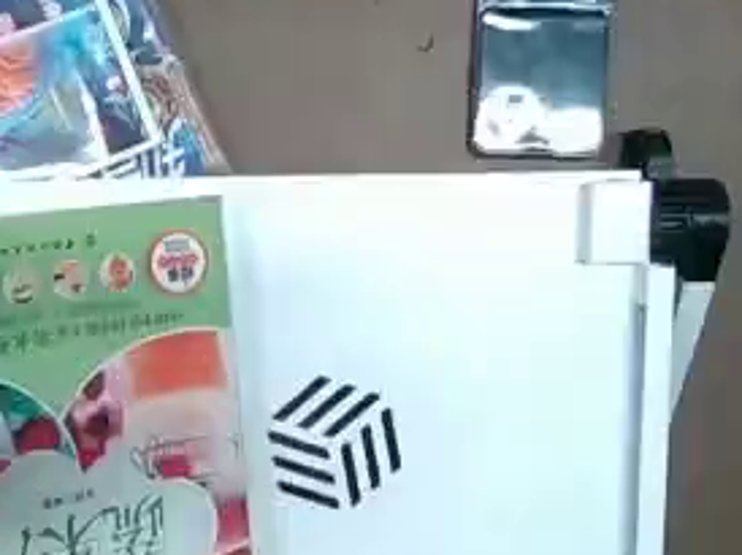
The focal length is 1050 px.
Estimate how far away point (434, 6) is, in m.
0.589
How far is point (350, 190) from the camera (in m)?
0.487
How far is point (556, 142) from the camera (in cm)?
59.2
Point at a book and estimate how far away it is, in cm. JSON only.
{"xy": [52, 456], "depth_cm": 44.8}
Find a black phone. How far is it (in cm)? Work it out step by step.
Position in the image: (545, 39)
Edges: (475, 1), (613, 9)
Span in pixels = sqrt((613 - 475)^2 + (9 - 1)^2) = 138 px
Actual span ≈ 7.7 cm
Distance = focal length * actual span / span in pixels = 1050 * 7.7 / 138 = 58.6 cm
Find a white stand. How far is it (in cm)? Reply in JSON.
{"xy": [475, 429], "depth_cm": 50.5}
